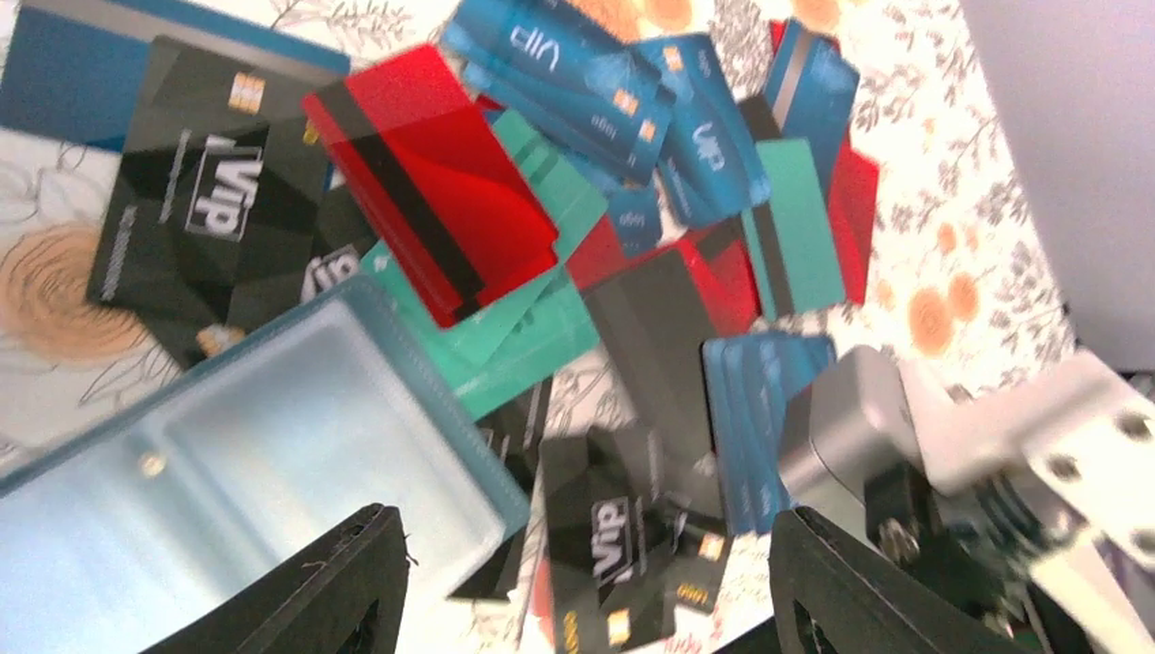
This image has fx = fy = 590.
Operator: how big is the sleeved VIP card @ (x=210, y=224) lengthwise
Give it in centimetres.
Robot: 8.4
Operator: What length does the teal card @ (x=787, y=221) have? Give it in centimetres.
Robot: 8.4
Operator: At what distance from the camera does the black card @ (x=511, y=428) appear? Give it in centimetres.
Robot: 21.7
